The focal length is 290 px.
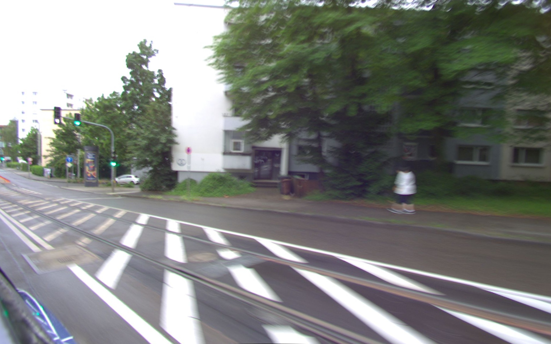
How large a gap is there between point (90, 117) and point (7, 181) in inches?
750

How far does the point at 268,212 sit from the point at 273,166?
1169cm

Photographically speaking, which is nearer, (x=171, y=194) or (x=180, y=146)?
(x=171, y=194)

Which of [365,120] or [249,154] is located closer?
[365,120]

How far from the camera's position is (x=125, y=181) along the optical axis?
43575 millimetres

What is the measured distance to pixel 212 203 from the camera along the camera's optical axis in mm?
13997

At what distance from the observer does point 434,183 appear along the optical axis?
12884 millimetres

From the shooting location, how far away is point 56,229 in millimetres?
7672

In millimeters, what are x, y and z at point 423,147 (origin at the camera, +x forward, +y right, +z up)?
(21348, 11372, 1730)

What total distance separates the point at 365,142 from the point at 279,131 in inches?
149

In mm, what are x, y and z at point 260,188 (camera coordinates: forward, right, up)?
(19914, -735, -1208)

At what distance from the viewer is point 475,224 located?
24.8 feet

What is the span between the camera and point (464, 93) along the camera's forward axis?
960cm

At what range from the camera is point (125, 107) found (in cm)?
2758

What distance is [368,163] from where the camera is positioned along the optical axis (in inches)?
480

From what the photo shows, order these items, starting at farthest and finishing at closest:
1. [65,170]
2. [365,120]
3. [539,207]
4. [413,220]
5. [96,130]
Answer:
1. [65,170]
2. [96,130]
3. [365,120]
4. [539,207]
5. [413,220]

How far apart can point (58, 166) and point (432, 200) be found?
5597 cm

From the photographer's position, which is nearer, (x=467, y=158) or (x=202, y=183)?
(x=202, y=183)

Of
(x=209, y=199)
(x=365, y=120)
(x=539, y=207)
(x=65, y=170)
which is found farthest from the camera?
(x=65, y=170)

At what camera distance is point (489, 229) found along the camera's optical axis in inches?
277

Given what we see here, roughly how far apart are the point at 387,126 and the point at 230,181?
1081cm

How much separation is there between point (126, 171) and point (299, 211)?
5093 centimetres

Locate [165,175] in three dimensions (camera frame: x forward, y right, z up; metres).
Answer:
(22.54, -8.35, -0.36)
